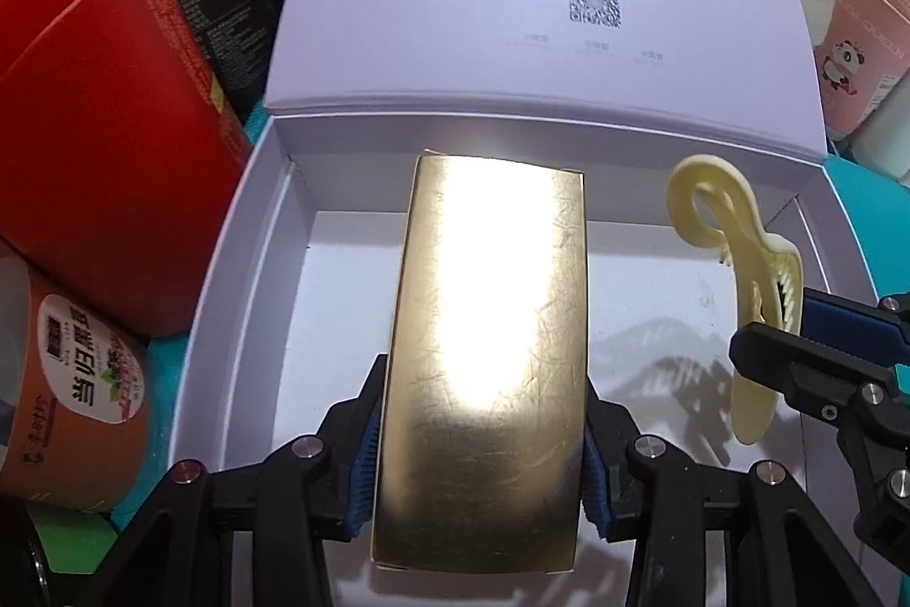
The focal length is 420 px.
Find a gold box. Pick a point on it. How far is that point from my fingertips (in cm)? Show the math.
Where the fingertips would meet: pixel (473, 366), depth: about 13.1 cm
Gold box: pixel (485, 392), depth: about 8.5 cm
Ahead = object depth - fingertip depth = 8.5 - 13.1 = -4.6 cm
Right of the fingertips: about 0.3 cm
Down from the fingertips: about -0.7 cm
Total distance = sqrt(ahead^2 + right^2 + down^2) = sqrt((-4.6)^2 + 0.3^2 + (-0.7)^2) = 4.7 cm
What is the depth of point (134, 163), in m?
0.089
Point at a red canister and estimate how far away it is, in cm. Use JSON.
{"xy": [123, 150], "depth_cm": 8.4}
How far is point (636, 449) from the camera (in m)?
0.074
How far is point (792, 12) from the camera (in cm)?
12.5
